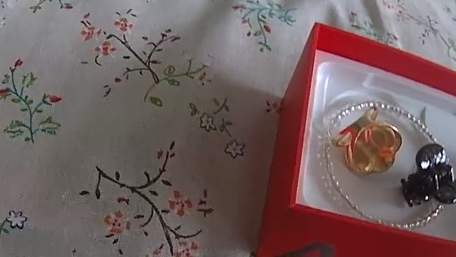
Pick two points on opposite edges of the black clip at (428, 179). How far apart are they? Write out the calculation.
Physical size ~ 2.4 cm
Opposite edges: (401, 194), (452, 167)
Size in the image = sqrt((452 - 401)**2 + (194 - 167)**2) = 58 px
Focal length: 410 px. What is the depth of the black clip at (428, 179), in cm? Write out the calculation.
Distance from the camera = focal length * physical size / size in the image = 410 * 2.4 / 58 = 17.0 cm
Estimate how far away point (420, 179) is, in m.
0.159
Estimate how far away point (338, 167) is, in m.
0.168
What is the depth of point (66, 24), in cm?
19.5
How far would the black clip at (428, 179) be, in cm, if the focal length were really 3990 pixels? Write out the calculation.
Distance from the camera = focal length * physical size / size in the image = 3990 * 2.4 / 58 = 165.1 cm
